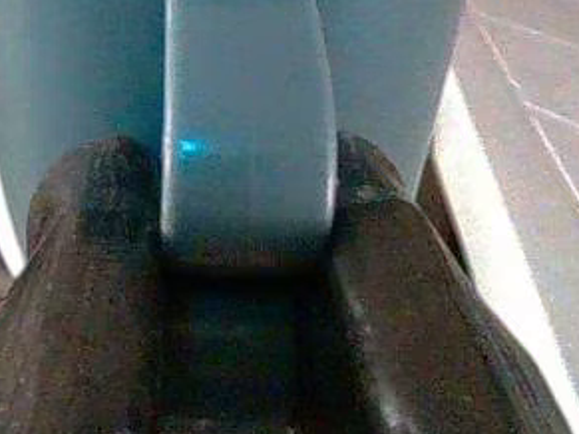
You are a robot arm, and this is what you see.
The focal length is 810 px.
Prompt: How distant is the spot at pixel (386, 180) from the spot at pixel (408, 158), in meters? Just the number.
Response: 0.054

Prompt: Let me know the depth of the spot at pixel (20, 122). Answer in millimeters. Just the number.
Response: 113

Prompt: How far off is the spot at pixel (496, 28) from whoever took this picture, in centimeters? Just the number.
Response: 49.7

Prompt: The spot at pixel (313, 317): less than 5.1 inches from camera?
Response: Yes

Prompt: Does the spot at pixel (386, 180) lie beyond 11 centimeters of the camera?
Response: No

